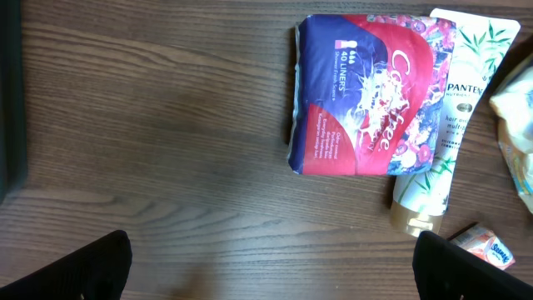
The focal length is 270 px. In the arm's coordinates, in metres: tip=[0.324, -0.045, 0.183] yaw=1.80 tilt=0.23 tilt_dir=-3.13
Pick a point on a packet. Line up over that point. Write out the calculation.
Packet: at (375, 57)
Where the gripper would land: (257, 140)
Gap right in the image ≈ 0.090 m
Gap up in the image ≈ 0.078 m
Image right, in the arm's axes = (cos(yaw), sin(yaw)) = (cos(1.80), sin(1.80)) = (-0.227, 0.974)
Image up, in the arm's axes = (-sin(yaw), cos(yaw)) = (-0.974, -0.227)
Move = gap right * image right + gap up * image up = 0.090 * (-0.227, 0.974) + 0.078 * (-0.974, -0.227) = (-0.096, 0.070) m
Goal = tip + move = (0.324, -0.045) + (-0.096, 0.070) = (0.228, 0.025) m
Distance to move = sqrt((-0.096)^2 + 0.070^2) = 0.119 m
Lined up before moving (within 0.02 m)? 0.119 >= 0.02, so no
